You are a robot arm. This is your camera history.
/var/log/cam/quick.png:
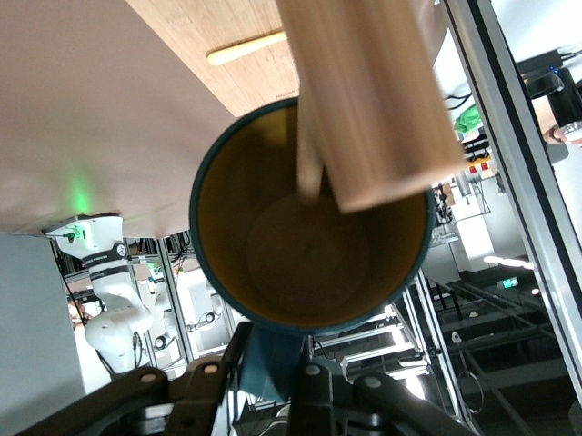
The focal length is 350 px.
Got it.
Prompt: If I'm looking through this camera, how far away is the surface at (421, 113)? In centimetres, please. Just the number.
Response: 6.0

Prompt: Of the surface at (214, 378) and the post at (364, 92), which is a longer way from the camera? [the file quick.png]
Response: surface at (214, 378)

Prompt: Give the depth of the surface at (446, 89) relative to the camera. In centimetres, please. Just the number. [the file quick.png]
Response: 89.0

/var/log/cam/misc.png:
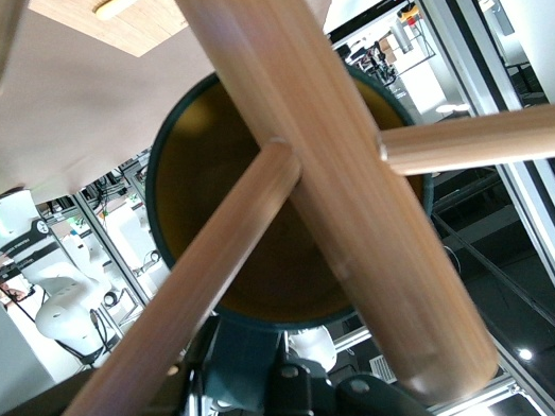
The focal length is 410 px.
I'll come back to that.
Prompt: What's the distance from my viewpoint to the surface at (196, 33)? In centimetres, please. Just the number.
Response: 9.3

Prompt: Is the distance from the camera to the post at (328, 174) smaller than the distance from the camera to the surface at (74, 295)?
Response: yep

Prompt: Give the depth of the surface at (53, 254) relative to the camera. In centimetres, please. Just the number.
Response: 109.2

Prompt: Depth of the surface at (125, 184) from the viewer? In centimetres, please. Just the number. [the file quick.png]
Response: 87.4

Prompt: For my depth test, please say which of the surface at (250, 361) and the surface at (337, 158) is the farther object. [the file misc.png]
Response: surface at (250, 361)

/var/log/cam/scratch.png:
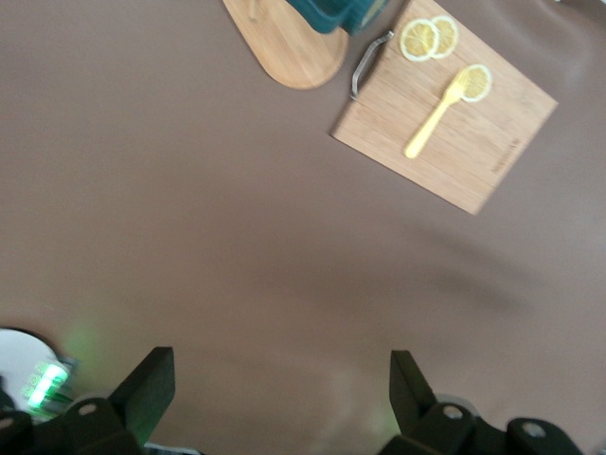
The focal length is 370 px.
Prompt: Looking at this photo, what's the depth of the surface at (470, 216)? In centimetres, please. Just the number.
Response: 72.7

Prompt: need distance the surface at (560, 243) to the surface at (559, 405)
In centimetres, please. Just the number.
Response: 60.9

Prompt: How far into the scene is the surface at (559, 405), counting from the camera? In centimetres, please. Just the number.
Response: 109.7

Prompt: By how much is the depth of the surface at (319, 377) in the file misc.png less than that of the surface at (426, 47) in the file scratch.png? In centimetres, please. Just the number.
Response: 43.0

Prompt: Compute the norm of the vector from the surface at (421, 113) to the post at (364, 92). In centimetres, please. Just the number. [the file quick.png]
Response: 1.1

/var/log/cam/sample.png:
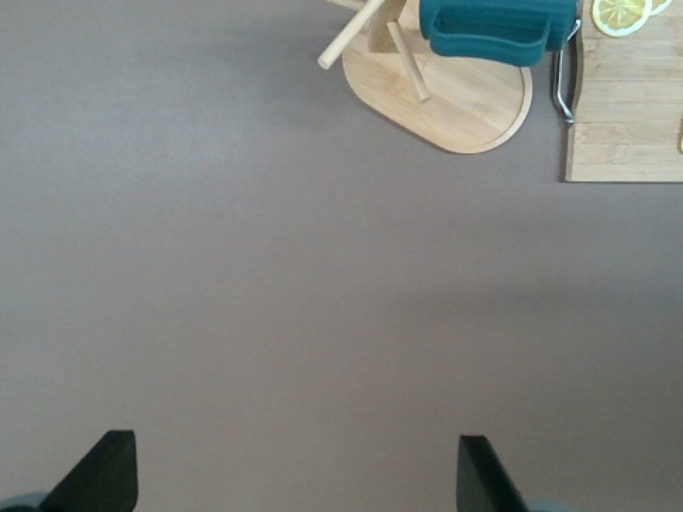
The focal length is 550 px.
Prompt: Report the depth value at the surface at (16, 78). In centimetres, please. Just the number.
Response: 59.9

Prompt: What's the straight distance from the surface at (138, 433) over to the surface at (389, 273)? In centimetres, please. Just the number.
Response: 36.9

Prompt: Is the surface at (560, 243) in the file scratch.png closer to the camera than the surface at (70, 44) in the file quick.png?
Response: nope

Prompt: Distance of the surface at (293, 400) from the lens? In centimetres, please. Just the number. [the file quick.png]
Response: 9.6

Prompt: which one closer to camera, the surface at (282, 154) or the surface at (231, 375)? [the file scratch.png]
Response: surface at (282, 154)

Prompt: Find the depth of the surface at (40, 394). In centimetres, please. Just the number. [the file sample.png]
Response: 66.0

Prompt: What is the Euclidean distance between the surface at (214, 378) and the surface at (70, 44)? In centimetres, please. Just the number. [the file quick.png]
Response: 42.4

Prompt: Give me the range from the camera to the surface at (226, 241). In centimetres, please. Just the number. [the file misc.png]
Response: 7.7

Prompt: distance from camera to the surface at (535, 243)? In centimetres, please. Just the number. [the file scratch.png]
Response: 79.3

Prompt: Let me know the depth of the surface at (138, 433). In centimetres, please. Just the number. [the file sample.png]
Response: 67.0

